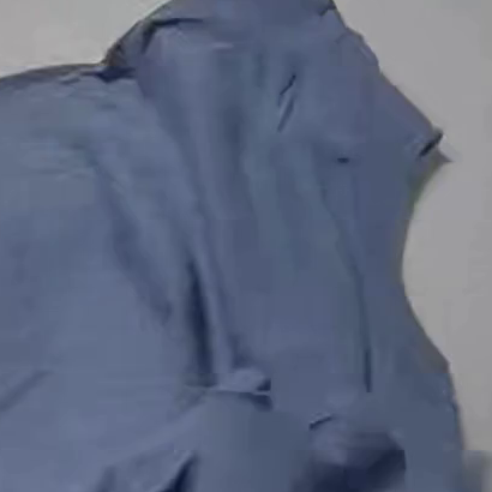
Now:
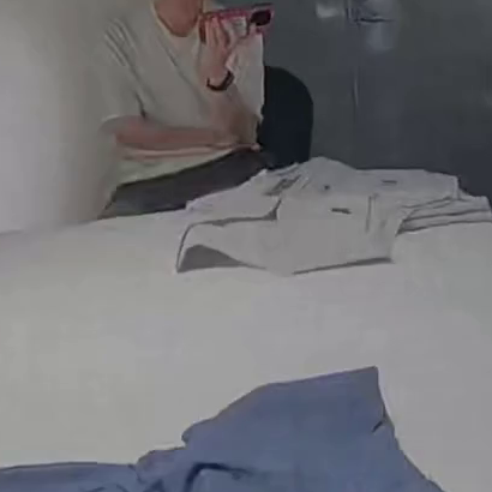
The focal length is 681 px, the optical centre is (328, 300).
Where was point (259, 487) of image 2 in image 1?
[204, 38]
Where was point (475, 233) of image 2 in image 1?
out of view
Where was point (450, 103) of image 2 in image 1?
out of view
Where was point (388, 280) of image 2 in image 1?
out of view
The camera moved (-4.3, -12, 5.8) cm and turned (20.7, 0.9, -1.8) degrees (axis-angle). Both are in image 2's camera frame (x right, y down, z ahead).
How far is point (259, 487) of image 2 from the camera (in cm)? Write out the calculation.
In image 1: (204, 38)
Lens distortion: too large to triangulate
Estimated depth ≈ 37.5 cm
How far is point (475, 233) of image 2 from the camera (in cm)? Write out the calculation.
In image 1: out of view, so can't triangulate
Estimated depth ≈ 99.6 cm
